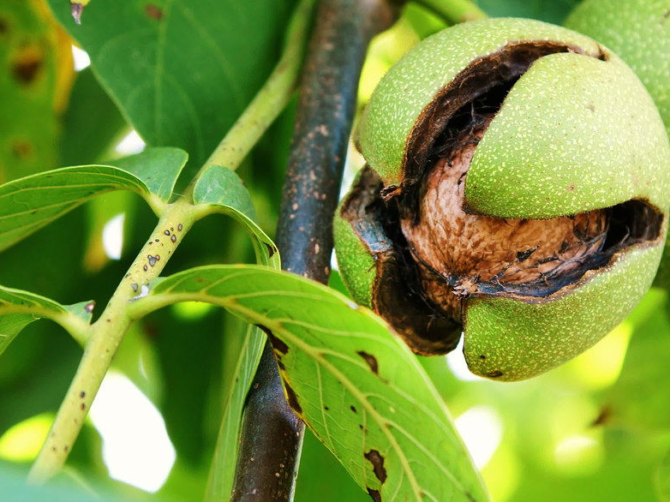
1. Width of the green walnut husk located at (505, 196) please. In centimeters, please.
4.6
